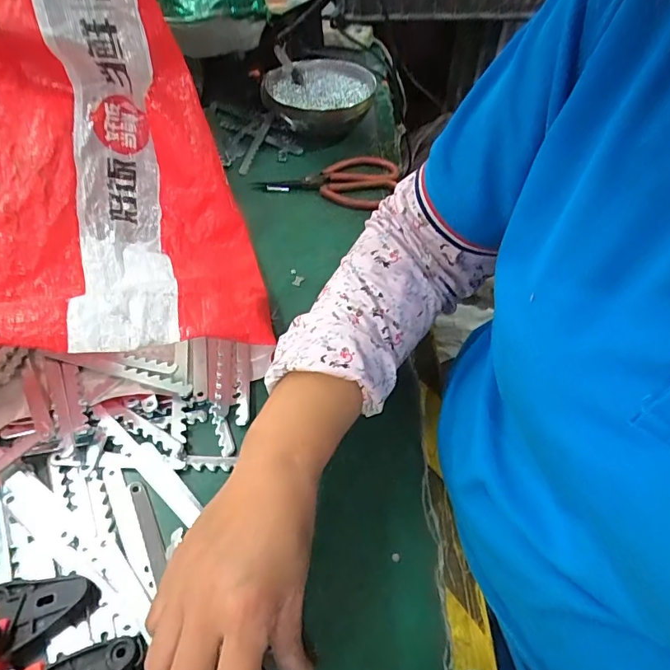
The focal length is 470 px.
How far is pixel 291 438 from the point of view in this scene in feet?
0.958

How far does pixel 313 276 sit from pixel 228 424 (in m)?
0.191

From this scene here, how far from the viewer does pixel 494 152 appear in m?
0.285

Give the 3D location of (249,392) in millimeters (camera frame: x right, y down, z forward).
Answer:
(-75, 51, 409)

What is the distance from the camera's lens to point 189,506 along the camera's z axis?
0.339m

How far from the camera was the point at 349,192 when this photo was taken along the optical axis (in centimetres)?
57.7

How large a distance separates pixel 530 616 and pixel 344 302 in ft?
0.746

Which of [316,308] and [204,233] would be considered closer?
[316,308]

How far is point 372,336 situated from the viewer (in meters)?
0.325

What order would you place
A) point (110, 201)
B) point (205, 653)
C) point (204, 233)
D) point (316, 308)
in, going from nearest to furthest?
point (205, 653)
point (316, 308)
point (110, 201)
point (204, 233)

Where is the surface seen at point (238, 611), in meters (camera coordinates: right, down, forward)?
(-0.048, 0.138, 0.232)

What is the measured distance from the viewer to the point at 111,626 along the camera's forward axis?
29.6cm

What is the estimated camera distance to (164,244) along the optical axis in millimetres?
468

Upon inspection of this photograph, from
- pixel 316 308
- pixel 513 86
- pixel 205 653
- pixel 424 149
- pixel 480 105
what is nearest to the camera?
pixel 205 653

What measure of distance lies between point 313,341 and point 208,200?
24.7cm

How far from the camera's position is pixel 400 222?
34.9cm

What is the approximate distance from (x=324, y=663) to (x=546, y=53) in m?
0.373

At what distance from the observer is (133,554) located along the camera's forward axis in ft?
1.058

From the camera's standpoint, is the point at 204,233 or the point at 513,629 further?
the point at 204,233

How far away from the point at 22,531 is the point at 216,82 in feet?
1.877

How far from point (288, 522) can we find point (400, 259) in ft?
0.639

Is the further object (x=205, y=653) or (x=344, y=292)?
(x=344, y=292)

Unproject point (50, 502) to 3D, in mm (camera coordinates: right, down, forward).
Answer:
(-211, 124, 346)
